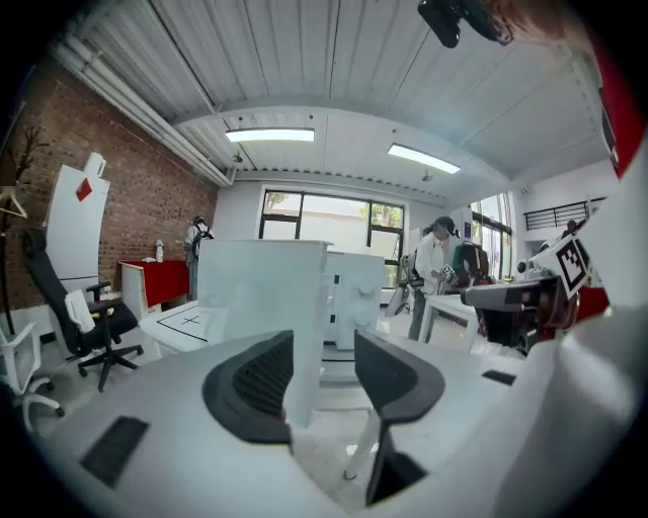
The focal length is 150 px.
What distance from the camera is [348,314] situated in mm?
351

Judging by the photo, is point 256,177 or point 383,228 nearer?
point 256,177

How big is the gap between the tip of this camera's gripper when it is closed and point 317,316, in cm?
4.0

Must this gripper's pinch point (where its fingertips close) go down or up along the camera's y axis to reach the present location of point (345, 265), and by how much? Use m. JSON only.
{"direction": "up", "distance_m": 0.036}

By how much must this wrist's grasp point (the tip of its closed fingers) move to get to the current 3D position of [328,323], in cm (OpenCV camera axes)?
(0.1, 11.1, 25.7)

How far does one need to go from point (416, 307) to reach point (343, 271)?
4.669 feet

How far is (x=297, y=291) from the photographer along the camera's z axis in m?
0.155

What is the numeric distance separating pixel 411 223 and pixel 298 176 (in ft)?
9.435

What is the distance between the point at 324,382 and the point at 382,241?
12.250 ft

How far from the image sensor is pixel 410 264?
1453 mm

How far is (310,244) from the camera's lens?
14.9 centimetres

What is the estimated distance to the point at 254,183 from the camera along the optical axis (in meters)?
3.076

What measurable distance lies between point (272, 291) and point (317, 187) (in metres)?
3.440

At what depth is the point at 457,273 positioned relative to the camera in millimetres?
3289

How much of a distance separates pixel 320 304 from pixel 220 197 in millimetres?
3984

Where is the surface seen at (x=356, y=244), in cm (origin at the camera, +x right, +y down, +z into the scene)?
(75.4, -32.6, 354.9)

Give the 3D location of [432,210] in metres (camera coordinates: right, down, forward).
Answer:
(2.843, -1.247, 3.450)

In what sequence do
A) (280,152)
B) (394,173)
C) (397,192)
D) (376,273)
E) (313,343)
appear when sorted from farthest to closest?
(397,192) → (394,173) → (280,152) → (376,273) → (313,343)

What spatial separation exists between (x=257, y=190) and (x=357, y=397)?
3.708m

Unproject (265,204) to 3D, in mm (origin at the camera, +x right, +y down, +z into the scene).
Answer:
(-1388, -1253, 3348)

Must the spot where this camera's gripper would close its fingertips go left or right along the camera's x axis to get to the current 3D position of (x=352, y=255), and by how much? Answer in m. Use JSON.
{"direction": "right", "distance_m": 0.057}

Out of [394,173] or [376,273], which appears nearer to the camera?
[376,273]

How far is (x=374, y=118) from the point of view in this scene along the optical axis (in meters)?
1.346

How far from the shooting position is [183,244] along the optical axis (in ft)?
7.129

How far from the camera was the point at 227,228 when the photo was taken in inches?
118.57

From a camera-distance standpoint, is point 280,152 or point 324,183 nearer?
point 280,152

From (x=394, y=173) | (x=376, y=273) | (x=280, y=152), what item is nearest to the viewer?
(x=376, y=273)
